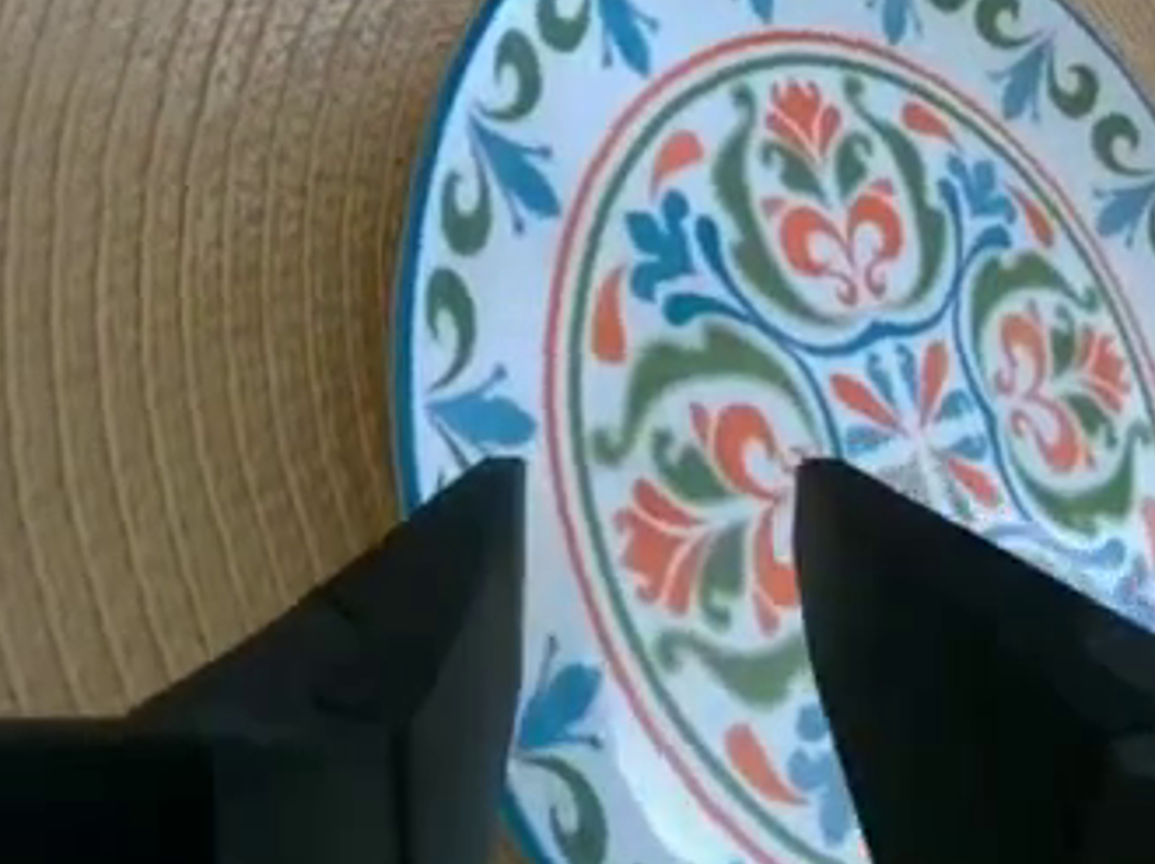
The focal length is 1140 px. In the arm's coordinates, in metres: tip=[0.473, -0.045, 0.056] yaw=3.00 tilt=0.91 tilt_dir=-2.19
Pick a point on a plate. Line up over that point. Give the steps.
Plate: pixel (817, 222)
Where the gripper would land: (458, 601)
Gap right in the image ≈ 0.064 m
Gap up in the image ≈ 0.071 m
Image right, in the arm's axes = (cos(yaw), sin(yaw)) = (cos(3.00), sin(3.00)) = (-0.990, 0.141)
Image up, in the arm's axes = (-sin(yaw), cos(yaw)) = (-0.141, -0.990)
Move = gap right × image right + gap up × image up = 0.064 × (-0.990, 0.141) + 0.071 × (-0.141, -0.990) = (-0.073, -0.061) m
Target = tip + move = (0.473, -0.045) + (-0.073, -0.061) = (0.400, -0.106) m
Length of the move = √((-0.073)² + (-0.061)²) = 0.095 m
Lined up before the move (within 0.02 m)? 0.095 ≥ 0.02, so no
